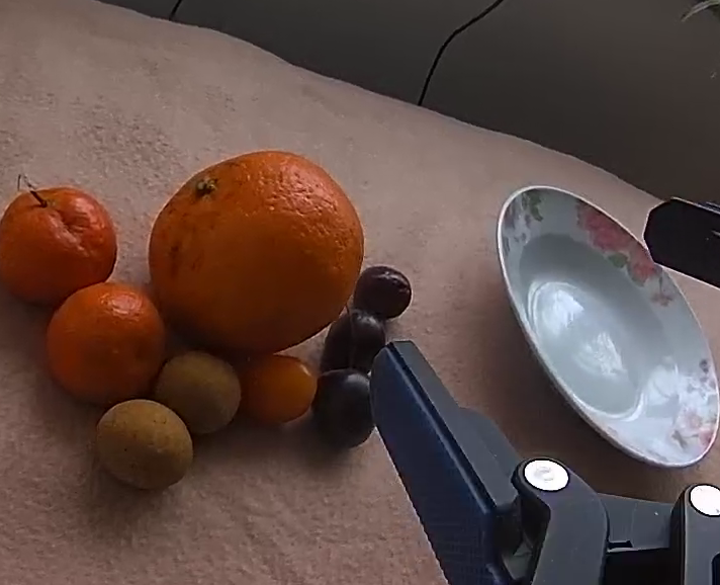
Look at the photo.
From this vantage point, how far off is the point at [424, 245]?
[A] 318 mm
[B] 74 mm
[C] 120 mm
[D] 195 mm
A
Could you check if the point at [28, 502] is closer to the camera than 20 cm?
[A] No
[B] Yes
B
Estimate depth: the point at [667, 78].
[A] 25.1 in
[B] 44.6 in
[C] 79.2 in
A
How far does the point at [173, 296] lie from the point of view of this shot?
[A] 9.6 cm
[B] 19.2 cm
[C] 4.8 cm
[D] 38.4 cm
B
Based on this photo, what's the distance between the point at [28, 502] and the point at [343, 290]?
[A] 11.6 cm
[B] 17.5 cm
A
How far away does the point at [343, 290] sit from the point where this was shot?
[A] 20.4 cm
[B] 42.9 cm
A
